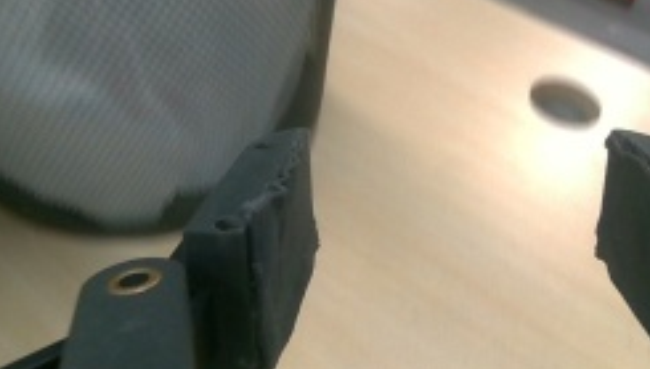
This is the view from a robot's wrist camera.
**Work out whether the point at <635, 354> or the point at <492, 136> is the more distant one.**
point at <492, 136>

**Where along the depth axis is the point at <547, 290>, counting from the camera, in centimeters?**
28.0

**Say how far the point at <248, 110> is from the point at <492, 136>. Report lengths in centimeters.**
16.1

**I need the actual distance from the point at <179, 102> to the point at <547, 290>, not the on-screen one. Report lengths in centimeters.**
19.4

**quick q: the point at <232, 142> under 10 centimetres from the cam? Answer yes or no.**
No

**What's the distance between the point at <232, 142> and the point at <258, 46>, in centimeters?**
5.2

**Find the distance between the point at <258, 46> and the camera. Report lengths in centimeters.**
23.8

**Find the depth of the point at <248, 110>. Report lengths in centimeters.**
26.2

